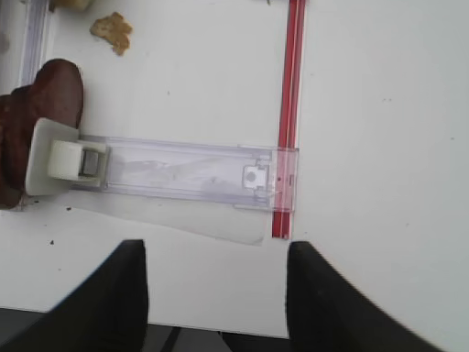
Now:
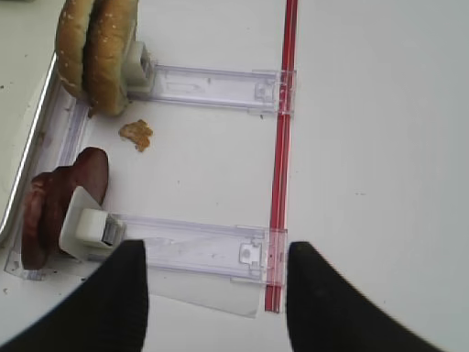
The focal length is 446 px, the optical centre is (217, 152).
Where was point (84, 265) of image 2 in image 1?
[69, 193]
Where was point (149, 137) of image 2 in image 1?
[128, 36]
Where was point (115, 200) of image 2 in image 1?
[94, 118]
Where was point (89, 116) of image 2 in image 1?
[51, 10]
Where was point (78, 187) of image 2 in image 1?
[40, 119]
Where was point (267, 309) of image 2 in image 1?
[274, 235]
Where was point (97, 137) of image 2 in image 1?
[64, 37]
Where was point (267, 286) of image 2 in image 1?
[275, 212]
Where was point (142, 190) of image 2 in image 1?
[125, 104]
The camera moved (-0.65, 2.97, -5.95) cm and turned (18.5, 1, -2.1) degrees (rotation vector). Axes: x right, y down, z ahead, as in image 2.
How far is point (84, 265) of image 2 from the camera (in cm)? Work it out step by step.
In image 1: (69, 193)
Lens distortion: small
Without the rotation = (69, 193) rotated by (-18.5, -1, 2.1) degrees = (43, 343)
Shift in y = 343 - 265 = 78 px
Pixels from centre = 343 - 152 = 191 px
Depth = (focal length × move down - pixels from centre × move ahead) / shift = (446 × 2.97 - 191 × (-5.95)) / 78 = (1324.62 - (-1136.45)) / 78 = 2461.07 / 78 = 31.6 cm
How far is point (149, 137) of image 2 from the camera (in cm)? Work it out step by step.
In image 1: (128, 36)
Lens distortion: small
Without the rotation = (128, 36) rotated by (-18.5, -1, 2.1) degrees = (124, 179)
Shift in y = 179 - 137 = 42 px
Pixels from centre = 179 - 152 = 27 px
Depth = (focal length × move down - pixels from centre × move ahead) / shift = (446 × 2.97 - 27 × (-5.95)) / 42 = (1324.62 - (-160.65)) / 42 = 1485.27 / 42 = 35.4 cm
